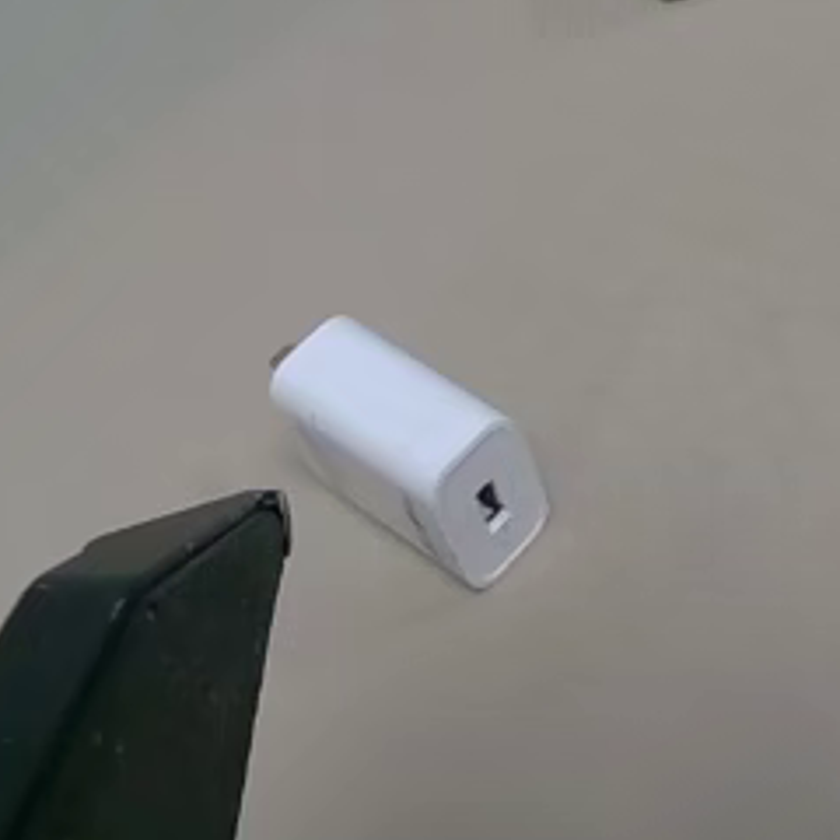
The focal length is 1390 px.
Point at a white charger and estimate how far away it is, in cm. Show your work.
Location: (407, 446)
Opposite edges: (280, 355), (535, 534)
Span in pixels = √((535 − 280)² + (534 − 355)²) = 312 px
True span ≈ 5.9 cm
Depth = focal length × true span ÷ span in pixels = 1390 × 5.9 ÷ 312 = 26.3 cm
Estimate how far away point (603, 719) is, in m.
0.242
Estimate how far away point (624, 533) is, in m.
0.267
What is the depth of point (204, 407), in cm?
30.8
